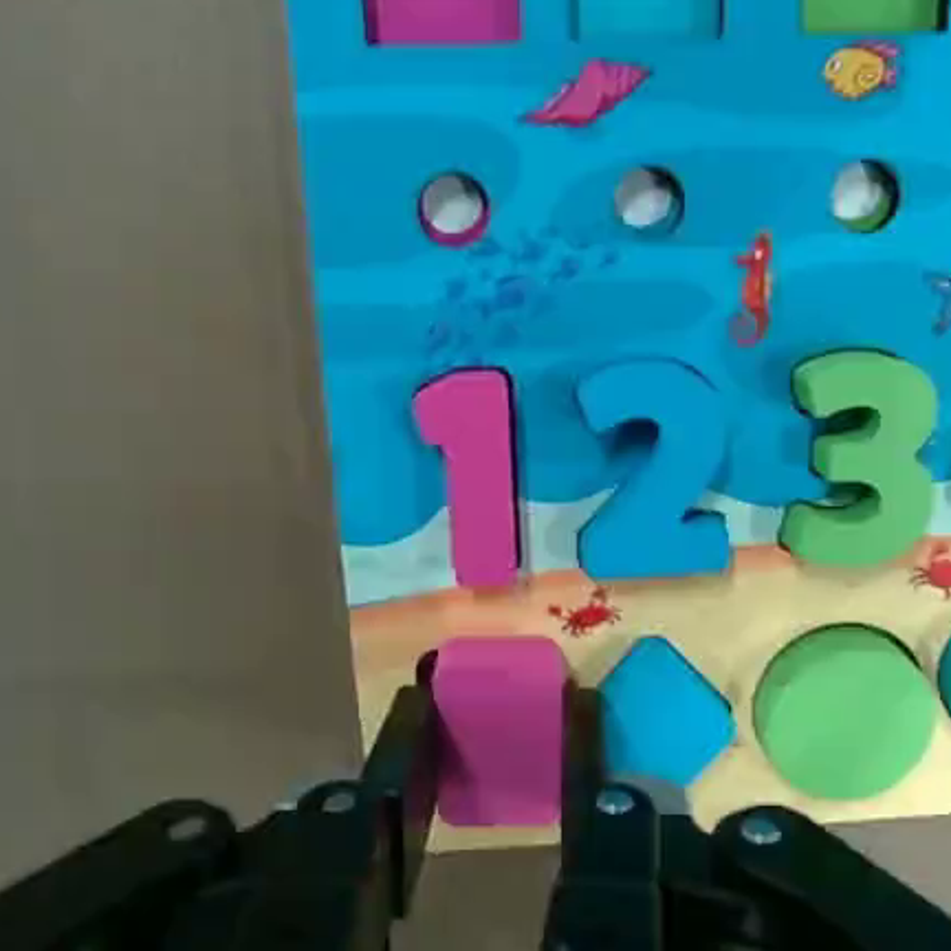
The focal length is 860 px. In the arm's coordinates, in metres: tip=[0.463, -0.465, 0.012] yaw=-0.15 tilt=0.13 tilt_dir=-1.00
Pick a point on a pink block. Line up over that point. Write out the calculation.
Pink block: at (496, 687)
Spot straight below the gripper: (502, 733)
Error right in the picture ≈ -0.002 m
Error up in the picture ≈ 0.012 m
Picture right, in the arm's axes = (cos(yaw), sin(yaw)) = (cos(-0.15), sin(-0.15)) = (0.989, -0.149)
Picture up, in the arm's axes = (-sin(yaw), cos(yaw)) = (0.149, 0.989)
Move = error right × picture right + error up × picture up = -0.002 × (0.989, -0.149) + 0.012 × (0.149, 0.989) = (0.000, 0.012) m
Target = tip + move = (0.463, -0.465) + (0.000, 0.012) = (0.463, -0.453) m
Distance to move = √(0.000² + 0.012²) = 0.012 m
Lined up already (within 0.02 m)? 0.012 < 0.02, so yes
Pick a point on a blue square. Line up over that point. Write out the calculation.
Blue square: at (668, 725)
Spot straight below the gripper: (502, 733)
Error right in the picture ≈ 0.032 m
Error up in the picture ≈ -0.003 m
Picture right, in the arm's axes = (cos(yaw), sin(yaw)) = (cos(-0.15), sin(-0.15)) = (0.989, -0.149)
Picture up, in the arm's axes = (-sin(yaw), cos(yaw)) = (0.149, 0.989)
Move = error right × picture right + error up × picture up = 0.032 × (0.989, -0.149) + (-0.003) × (0.149, 0.989) = (0.031, -0.008) m
Target = tip + move = (0.463, -0.465) + (0.031, -0.008) = (0.494, -0.473) m
Distance to move = √(0.031² + (-0.008)²) = 0.032 m
Lined up already (within 0.02 m)? 0.032 ≥ 0.02, so no
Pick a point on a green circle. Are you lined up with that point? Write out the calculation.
Green circle: at (844, 703)
Spot straight below the gripper: (502, 733)
Error right in the picture ≈ 0.066 m
Error up in the picture ≈ 0.000 m
Picture right, in the arm's axes = (cos(yaw), sin(yaw)) = (cos(-0.15), sin(-0.15)) = (0.989, -0.149)
Picture up, in the arm's axes = (-sin(yaw), cos(yaw)) = (0.149, 0.989)
Move = error right × picture right + error up × picture up = 0.066 × (0.989, -0.149) + 0.000 × (0.149, 0.989) = (0.065, -0.010) m
Target = tip + move = (0.463, -0.465) + (0.065, -0.010) = (0.528, -0.475) m
Distance to move = √(0.065² + (-0.010)²) = 0.066 m
Lined up (within 0.02 m)? 0.066 ≥ 0.02, so no
